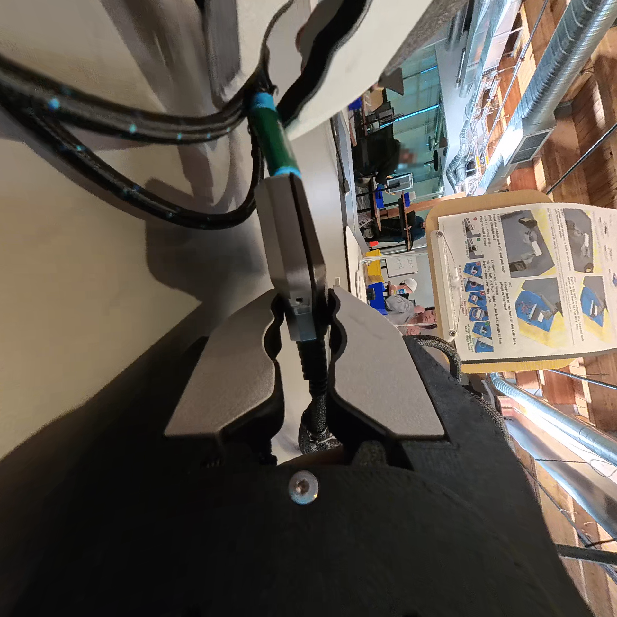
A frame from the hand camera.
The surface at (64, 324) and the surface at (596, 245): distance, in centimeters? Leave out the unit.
77.9
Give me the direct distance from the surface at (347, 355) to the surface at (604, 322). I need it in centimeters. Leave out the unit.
67.5
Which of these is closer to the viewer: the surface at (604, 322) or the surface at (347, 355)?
surface at (347, 355)
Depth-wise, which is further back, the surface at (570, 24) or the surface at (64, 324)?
surface at (570, 24)
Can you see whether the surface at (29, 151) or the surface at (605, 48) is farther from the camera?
surface at (605, 48)
